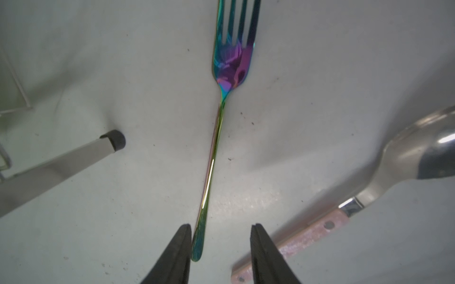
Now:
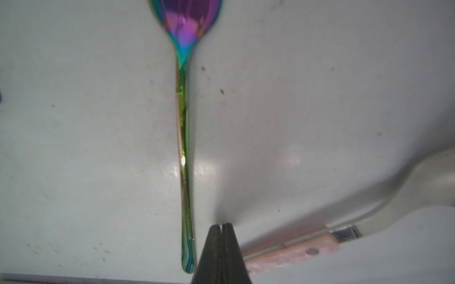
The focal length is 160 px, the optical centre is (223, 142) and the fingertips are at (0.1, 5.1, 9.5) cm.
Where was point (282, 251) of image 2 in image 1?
[306, 229]
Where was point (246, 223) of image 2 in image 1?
[272, 217]
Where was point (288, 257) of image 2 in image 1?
[312, 234]
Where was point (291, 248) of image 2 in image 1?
[312, 225]
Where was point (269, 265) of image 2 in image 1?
[297, 246]
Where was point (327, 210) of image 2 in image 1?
[332, 192]
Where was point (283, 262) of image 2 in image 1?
[308, 240]
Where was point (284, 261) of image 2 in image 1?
[309, 240]
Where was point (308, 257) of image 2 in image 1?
[327, 232]
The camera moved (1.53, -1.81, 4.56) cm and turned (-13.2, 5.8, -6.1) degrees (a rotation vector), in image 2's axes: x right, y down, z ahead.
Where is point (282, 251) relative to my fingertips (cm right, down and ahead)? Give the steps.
In image 1: (306, 229)
Lens distortion: small
Corrected for the turn = (306, 229) rotated by (13.2, -5.8, 6.1) degrees = (273, 190)
Parallax in y = 190 - 251 = -61 px
Pixels from centre = 190 - 142 = 48 px
Depth = (focal length * move down - pixels from centre * move ahead) / parallax = (160 * (-1.81) - 48 * 4.56) / (-61) = (-289.6 - 218.88) / (-61) = -508.48 / (-61) = 8.3 cm
Right of the camera ≈ 3.1 cm
Down from the camera ≈ 5.4 cm
From the fingertips = (right, down, depth) - fingertips = (3.1, 5.4, 8.3) - (0.1, 5.1, 9.5) = (3.0, 0.3, -1.2) cm
Between the fingers? maybe
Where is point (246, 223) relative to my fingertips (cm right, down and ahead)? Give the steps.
In image 1: (272, 217)
Lens distortion: small
Corrected for the turn = (272, 217) rotated by (13.2, -5.8, 6.1) degrees = (246, 178)
Parallax in y = 178 - 223 = -45 px
Pixels from centre = 178 - 142 = 36 px
Depth = (focal length * move down - pixels from centre * move ahead) / parallax = (160 * (-1.81) - 36 * 4.56) / (-45) = (-289.6 - 164.16) / (-45) = -453.76 / (-45) = 10.1 cm
Right of the camera ≈ 1.5 cm
Down from the camera ≈ 4.8 cm
From the fingertips = (right, down, depth) - fingertips = (1.5, 4.8, 10.1) - (0.1, 5.1, 9.5) = (1.4, -0.3, 0.6) cm
Between the fingers? maybe
